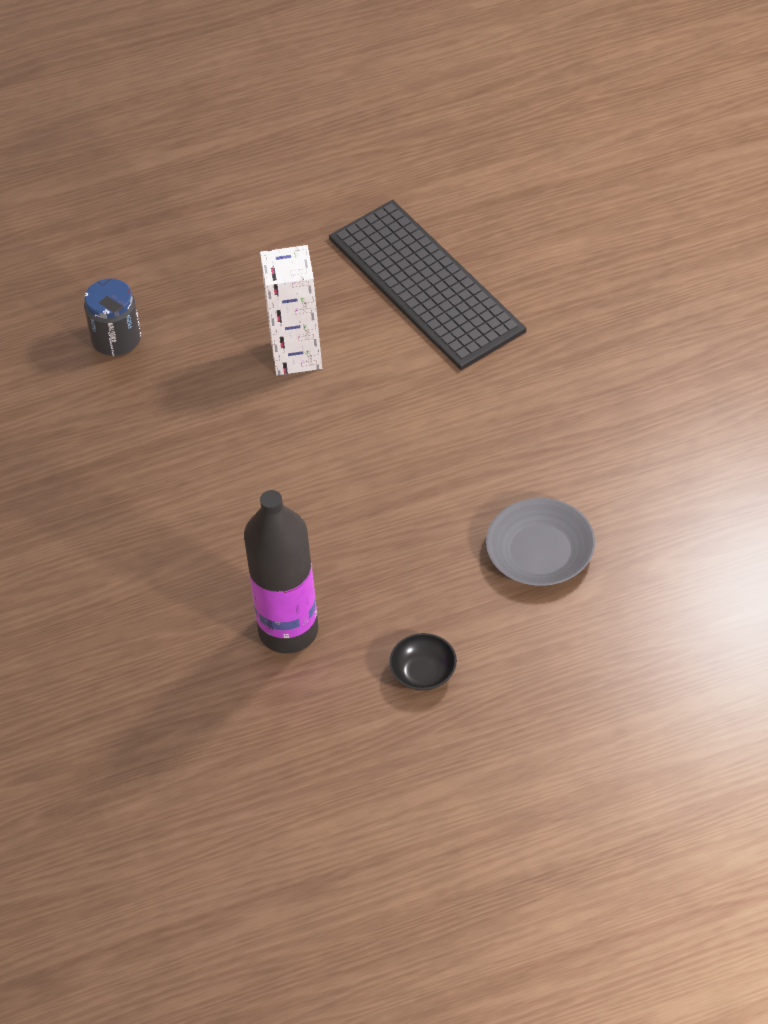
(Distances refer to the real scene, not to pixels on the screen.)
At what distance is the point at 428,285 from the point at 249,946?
1.183m

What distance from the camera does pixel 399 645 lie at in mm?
3541

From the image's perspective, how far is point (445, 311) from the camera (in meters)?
3.932

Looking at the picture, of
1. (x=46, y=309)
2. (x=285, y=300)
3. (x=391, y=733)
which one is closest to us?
(x=391, y=733)

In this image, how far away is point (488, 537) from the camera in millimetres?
3649

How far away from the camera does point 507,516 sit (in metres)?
3.678

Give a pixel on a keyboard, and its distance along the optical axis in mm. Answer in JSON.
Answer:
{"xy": [427, 284], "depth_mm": 3965}

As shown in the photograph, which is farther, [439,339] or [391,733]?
[439,339]

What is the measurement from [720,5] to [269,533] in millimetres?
1541

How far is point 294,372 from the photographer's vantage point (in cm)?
388.7

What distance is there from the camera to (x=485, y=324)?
3909 mm

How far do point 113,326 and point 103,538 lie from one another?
363 millimetres

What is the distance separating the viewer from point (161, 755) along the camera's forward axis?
347.6 cm

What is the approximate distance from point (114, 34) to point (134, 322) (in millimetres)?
737

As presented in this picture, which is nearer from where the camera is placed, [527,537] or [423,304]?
[527,537]

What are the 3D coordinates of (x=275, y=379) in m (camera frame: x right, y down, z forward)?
(-0.170, -0.208, 3.882)

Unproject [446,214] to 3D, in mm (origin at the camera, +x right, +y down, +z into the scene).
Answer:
(103, -490, 4080)

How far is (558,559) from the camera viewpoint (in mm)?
3644

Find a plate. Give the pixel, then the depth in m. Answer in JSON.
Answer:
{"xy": [540, 541], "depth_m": 3.666}
